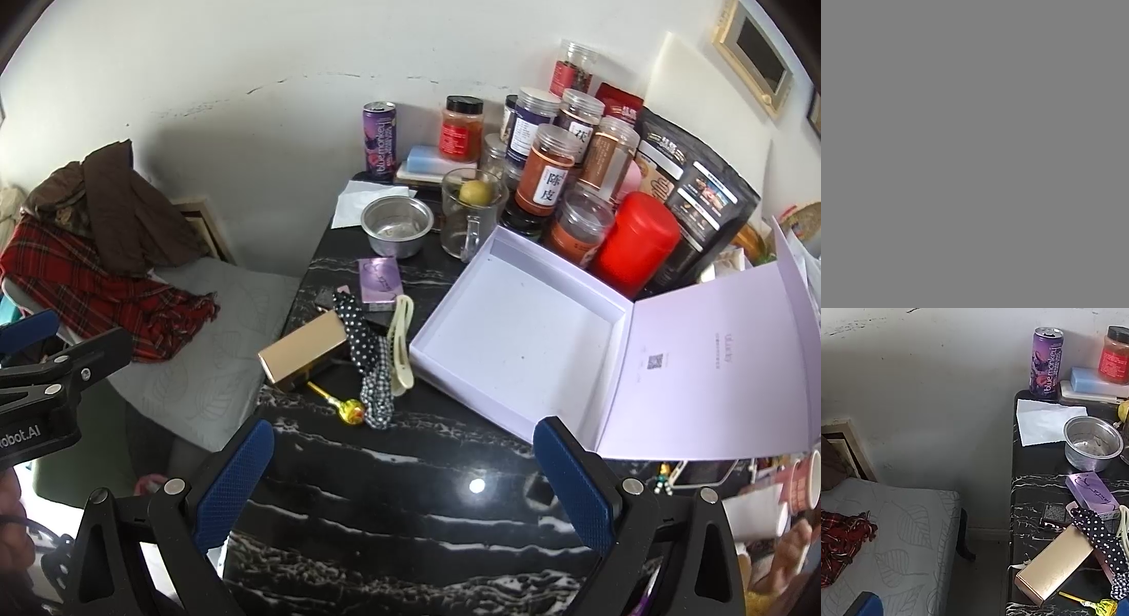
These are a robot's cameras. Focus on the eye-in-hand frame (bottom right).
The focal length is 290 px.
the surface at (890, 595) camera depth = 58.8 cm
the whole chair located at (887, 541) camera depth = 68.3 cm
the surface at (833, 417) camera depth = 72.3 cm
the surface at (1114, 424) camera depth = 49.5 cm
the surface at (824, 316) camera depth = 50.3 cm
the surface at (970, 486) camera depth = 88.9 cm
